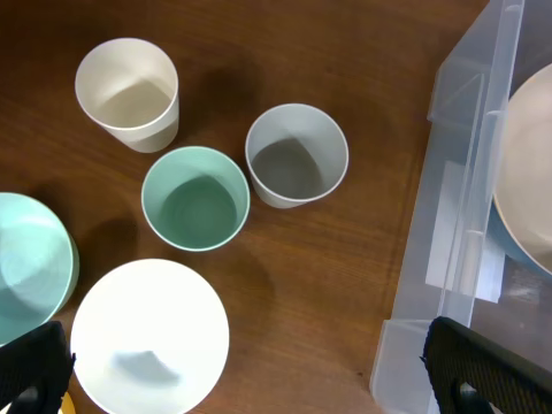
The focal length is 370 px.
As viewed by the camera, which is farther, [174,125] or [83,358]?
[174,125]

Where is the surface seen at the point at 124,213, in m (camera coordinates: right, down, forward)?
(-0.142, 0.006, 0.340)

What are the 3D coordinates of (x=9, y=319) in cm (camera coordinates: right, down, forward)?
(-23.1, 9.7, 30.6)

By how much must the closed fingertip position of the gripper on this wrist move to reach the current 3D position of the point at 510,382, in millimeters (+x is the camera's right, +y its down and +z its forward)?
(49, -3, -26)

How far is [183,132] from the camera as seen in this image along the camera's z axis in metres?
0.362

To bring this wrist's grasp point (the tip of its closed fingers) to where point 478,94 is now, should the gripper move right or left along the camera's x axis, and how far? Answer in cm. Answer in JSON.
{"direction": "right", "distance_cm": 14.9}

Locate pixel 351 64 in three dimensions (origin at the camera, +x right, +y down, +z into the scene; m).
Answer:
(0.078, -0.149, 0.397)

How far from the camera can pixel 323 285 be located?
0.349 metres

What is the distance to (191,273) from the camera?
29.3 centimetres

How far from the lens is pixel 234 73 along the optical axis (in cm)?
38.1

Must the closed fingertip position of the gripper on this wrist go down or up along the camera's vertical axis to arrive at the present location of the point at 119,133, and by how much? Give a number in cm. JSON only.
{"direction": "up", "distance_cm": 9.1}

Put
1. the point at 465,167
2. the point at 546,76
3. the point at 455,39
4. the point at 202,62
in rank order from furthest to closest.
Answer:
the point at 455,39, the point at 202,62, the point at 546,76, the point at 465,167

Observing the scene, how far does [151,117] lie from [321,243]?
202mm

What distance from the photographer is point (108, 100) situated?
1.034 ft

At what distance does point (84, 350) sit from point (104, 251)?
89 millimetres

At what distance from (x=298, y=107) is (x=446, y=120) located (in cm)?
14.6

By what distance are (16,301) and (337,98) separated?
35.9cm

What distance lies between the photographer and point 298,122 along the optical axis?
1.012ft

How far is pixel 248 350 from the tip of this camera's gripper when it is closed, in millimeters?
253

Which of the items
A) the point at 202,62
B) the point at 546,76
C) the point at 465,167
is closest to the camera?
the point at 465,167

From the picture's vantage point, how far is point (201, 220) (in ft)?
1.125

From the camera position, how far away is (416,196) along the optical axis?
0.376 metres

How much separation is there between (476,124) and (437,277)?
0.158m

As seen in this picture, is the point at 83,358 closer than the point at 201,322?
Yes

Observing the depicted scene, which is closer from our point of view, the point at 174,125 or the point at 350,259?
the point at 174,125

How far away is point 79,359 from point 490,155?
0.319m

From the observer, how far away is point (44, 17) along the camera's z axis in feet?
1.213
